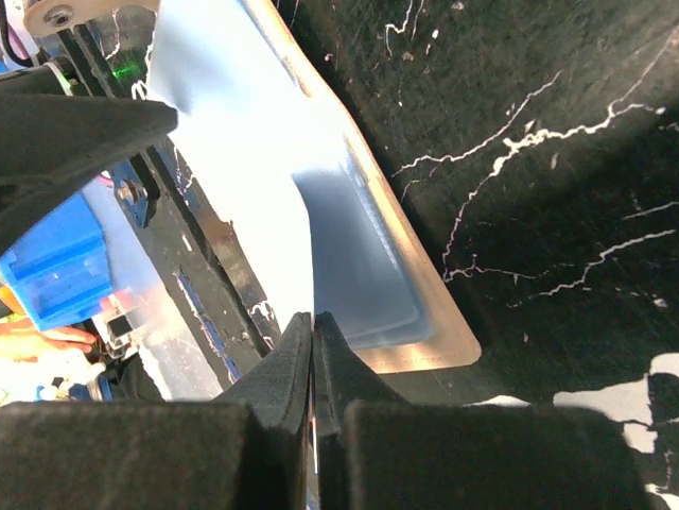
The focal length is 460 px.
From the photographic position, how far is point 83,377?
956 millimetres

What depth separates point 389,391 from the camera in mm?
82

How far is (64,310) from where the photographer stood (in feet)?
2.034

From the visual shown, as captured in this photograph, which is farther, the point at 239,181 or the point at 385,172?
the point at 239,181

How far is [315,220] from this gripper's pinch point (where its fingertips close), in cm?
3.3

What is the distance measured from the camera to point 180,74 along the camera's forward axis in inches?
7.26

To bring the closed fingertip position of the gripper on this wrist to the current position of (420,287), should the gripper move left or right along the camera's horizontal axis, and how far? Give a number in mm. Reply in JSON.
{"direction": "right", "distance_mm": 32}

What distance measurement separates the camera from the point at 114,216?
44.7cm

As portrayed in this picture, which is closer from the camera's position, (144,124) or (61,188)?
(61,188)

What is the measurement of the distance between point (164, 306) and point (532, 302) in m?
0.390

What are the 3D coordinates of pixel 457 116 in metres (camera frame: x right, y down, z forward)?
(0.027, -0.031, 0.105)

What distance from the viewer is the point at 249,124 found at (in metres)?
0.163

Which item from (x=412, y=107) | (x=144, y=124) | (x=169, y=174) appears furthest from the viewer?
(x=169, y=174)

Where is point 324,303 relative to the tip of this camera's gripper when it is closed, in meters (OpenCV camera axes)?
(0.003, -0.002, 0.024)

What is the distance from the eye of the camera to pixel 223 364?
1.153ft

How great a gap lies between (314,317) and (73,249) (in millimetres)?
489

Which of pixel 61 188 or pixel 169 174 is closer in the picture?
pixel 61 188

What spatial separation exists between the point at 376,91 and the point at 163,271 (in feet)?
1.010

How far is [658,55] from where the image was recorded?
0.242ft

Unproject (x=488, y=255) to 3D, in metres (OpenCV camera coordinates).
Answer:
(0.037, 0.000, 0.116)

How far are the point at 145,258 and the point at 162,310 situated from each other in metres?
0.069

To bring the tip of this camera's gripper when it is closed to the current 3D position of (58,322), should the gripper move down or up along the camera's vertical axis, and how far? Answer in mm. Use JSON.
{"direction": "down", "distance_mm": 76}

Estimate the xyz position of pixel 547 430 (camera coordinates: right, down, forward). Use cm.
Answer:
(1.4, 1.2, 3.2)

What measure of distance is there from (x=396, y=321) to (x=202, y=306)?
0.755 ft

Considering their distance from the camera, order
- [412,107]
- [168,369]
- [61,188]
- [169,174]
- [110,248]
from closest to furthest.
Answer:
[412,107] → [61,188] → [169,174] → [110,248] → [168,369]

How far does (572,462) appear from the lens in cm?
3.1

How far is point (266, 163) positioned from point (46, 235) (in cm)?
45.5
